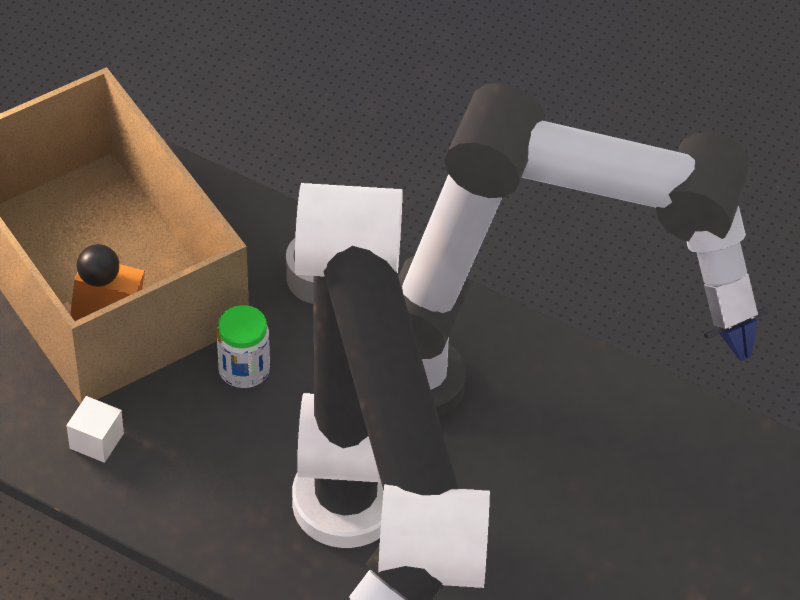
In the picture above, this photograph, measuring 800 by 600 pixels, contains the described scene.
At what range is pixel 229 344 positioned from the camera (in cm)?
342.7

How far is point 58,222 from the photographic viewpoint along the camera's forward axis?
366.6 cm

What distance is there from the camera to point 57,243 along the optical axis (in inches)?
143.41

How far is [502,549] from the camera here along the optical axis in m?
3.347

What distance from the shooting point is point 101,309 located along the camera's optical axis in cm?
336.0

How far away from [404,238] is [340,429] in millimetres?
1381

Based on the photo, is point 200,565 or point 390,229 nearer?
point 390,229

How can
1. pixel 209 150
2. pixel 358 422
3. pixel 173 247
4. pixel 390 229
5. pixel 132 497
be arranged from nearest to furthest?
pixel 390 229 < pixel 358 422 < pixel 132 497 < pixel 173 247 < pixel 209 150

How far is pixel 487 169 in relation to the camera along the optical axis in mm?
3045

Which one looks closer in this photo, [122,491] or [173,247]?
[122,491]

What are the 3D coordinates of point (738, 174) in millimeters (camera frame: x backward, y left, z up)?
(-3148, -409, 152)

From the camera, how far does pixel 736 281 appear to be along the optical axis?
3192mm

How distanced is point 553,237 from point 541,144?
1494 mm

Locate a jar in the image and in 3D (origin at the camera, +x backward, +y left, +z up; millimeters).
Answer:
[243,346], at (-3423, 206, -61)

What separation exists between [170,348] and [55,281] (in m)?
0.218

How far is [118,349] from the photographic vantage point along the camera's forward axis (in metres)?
3.429

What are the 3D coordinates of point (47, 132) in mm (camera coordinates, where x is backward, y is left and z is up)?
(-3636, 492, 234)

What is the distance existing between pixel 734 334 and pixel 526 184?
1.454 metres
